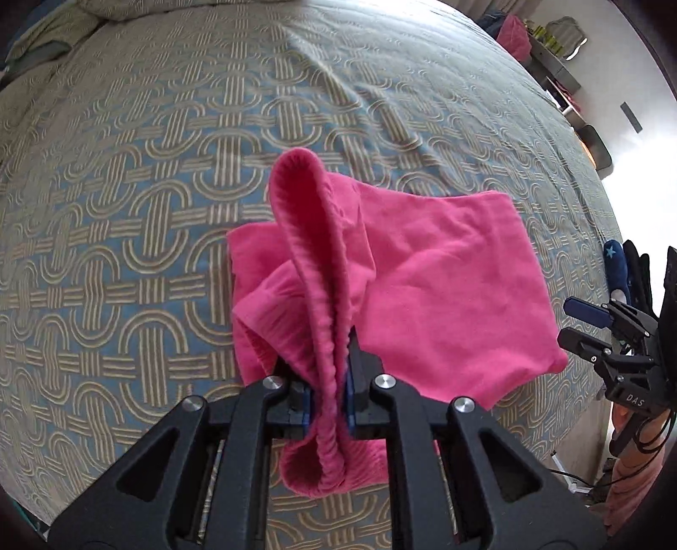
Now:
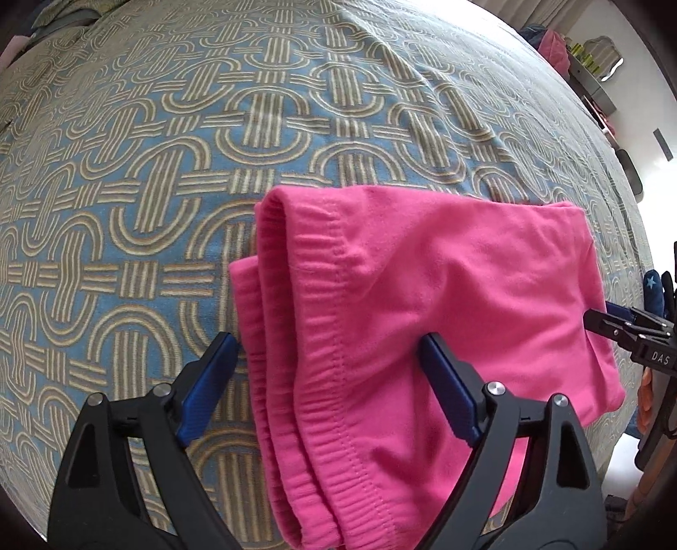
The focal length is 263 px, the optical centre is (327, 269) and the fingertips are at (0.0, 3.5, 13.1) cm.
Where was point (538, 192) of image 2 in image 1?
[462, 187]
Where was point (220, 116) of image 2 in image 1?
[194, 160]
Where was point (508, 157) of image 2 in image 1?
[433, 161]
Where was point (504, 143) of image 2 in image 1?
[432, 148]
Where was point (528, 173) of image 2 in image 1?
[454, 172]
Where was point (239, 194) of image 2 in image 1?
[216, 224]
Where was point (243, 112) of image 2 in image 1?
[211, 156]
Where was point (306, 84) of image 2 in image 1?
[258, 123]
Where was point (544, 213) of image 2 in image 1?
[458, 202]
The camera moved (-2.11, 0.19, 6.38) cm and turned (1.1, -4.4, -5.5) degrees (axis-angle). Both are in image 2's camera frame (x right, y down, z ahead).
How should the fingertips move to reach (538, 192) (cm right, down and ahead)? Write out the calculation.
Match in image 1: (462, 187)
Lens distortion: too large to triangulate
Depth by eye ~ 18.1 cm
Right of the camera ~ 20.1 cm
Down from the camera ~ -7.4 cm
From the fingertips = (right, down, depth) - fingertips = (20.1, -7.4, 18.1) - (0.0, 3.5, 13.1) = (20.1, -10.9, 5.0) cm
Between the fingers? no
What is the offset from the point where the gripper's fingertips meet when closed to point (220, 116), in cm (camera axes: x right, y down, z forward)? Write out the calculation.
Match in image 1: (194, 160)
Lens distortion: too large to triangulate
Depth by eye ~ 15.2 cm
Right of the camera ~ -7.6 cm
Down from the camera ~ -10.9 cm
From the fingertips = (right, down, depth) - fingertips = (-7.6, -10.9, 15.2) - (0.0, 3.5, 13.1) = (-7.6, -14.4, 2.1) cm
Between the fingers? no
